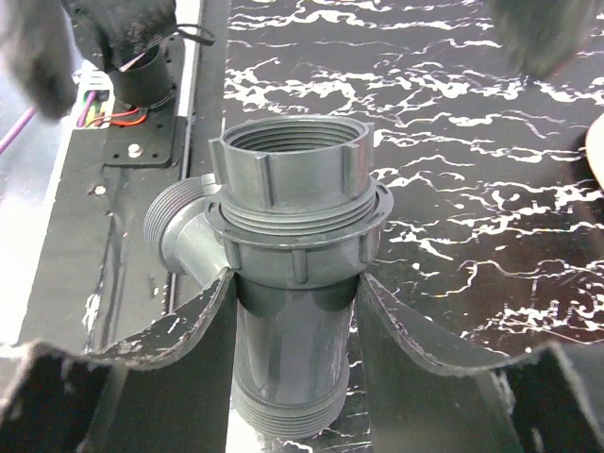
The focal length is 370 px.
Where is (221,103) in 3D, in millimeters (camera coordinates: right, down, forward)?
(-101, -152, 442)

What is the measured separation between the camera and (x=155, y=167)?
1.279 feet

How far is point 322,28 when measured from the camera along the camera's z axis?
506 mm

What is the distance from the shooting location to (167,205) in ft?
0.60

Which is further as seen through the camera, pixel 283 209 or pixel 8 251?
pixel 8 251

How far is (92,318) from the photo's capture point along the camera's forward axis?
32.1 centimetres

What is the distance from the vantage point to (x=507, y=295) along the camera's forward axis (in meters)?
0.36

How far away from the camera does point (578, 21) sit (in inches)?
2.86

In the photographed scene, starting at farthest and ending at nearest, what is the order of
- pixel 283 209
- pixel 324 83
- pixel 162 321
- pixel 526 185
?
pixel 324 83, pixel 526 185, pixel 283 209, pixel 162 321

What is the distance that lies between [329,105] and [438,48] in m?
0.19

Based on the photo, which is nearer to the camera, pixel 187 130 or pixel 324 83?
pixel 187 130

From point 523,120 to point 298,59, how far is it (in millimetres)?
295

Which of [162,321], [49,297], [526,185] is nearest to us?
[162,321]

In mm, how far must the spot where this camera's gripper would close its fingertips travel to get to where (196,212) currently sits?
70

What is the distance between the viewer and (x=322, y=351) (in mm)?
142

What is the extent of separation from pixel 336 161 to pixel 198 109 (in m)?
0.37

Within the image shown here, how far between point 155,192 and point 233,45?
23.5 cm

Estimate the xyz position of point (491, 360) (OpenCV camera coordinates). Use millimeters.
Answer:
(34, 24, 67)

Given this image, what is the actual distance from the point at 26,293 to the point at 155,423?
34.9 centimetres

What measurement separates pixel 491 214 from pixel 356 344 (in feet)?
0.68

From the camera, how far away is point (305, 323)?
0.13 meters

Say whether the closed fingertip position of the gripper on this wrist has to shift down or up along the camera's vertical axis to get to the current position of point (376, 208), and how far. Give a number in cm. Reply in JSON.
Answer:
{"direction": "up", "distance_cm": 2.7}

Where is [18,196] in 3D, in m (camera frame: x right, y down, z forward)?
(-0.289, -0.034, 0.367)

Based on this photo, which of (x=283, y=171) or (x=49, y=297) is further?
(x=49, y=297)

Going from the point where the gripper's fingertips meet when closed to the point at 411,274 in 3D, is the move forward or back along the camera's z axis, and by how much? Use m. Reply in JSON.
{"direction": "forward", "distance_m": 0.214}

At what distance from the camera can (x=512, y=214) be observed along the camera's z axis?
0.40 m

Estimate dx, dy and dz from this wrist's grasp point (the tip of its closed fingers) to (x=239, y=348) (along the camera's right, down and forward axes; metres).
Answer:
(-0.026, 0.029, 0.003)
